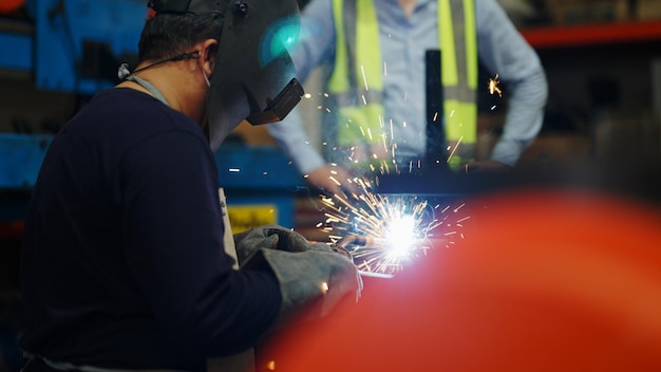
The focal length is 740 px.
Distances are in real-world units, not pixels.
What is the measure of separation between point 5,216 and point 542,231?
1.99 meters

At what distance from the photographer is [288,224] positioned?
10.9ft

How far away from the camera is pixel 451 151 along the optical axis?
213 centimetres

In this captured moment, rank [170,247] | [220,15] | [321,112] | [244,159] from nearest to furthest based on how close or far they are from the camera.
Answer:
1. [170,247]
2. [220,15]
3. [321,112]
4. [244,159]

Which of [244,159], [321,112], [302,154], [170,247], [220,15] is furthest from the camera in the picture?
[244,159]

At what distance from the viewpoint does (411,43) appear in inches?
111

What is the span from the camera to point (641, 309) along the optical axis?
5.36 feet

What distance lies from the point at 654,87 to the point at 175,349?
17.8ft

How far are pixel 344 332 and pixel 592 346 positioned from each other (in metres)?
0.50

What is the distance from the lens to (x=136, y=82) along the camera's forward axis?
4.22 feet

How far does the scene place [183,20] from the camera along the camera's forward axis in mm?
1283

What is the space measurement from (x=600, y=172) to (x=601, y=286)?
12.1 inches

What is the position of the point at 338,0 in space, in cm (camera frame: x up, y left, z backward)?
(69, -3, -277)

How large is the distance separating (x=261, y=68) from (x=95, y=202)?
0.42 m

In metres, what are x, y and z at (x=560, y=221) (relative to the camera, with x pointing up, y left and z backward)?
(-0.09, -0.56, -1.81)

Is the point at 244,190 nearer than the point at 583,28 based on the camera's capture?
Yes

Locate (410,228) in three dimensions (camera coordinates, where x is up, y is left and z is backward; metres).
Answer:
(-0.10, -0.18, -1.72)

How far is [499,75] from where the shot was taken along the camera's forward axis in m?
2.84

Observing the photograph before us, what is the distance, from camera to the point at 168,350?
1188 millimetres

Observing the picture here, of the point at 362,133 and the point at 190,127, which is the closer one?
the point at 190,127

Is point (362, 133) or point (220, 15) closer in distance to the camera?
point (220, 15)

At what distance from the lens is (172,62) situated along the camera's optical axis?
129 cm

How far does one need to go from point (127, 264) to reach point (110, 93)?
291 mm
